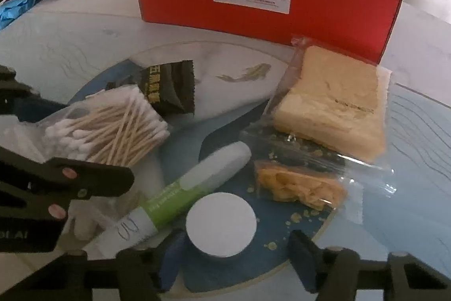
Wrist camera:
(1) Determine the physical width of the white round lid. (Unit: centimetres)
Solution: The real width of the white round lid is roughly 3.3 cm.
